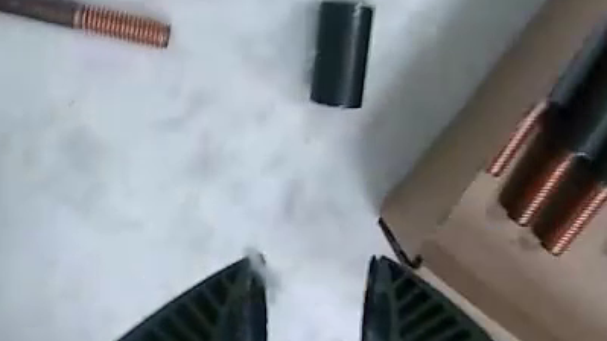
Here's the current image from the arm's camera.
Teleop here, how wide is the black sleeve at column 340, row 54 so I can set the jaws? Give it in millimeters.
17 millimeters
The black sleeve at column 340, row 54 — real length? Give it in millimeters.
33 millimeters
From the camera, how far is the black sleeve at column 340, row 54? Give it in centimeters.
21.4 centimeters
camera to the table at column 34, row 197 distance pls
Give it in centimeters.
23.2 centimeters
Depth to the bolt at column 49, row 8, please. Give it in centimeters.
21.0 centimeters
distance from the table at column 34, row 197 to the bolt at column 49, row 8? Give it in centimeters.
6.4 centimeters
